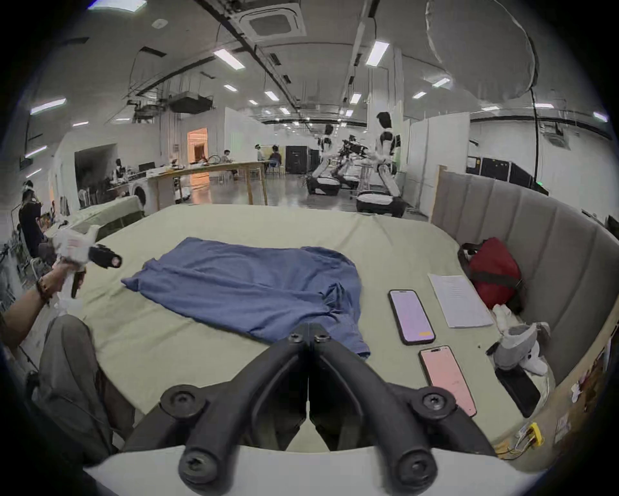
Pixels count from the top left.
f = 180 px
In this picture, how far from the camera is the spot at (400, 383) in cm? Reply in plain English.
That's 22.3 centimeters.

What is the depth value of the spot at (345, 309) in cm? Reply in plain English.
About 36.3 centimeters from the camera.

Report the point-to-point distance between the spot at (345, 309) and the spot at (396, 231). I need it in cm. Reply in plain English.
Around 59.2 centimeters.

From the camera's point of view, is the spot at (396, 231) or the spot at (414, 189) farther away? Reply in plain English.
The spot at (414, 189), I'd say.

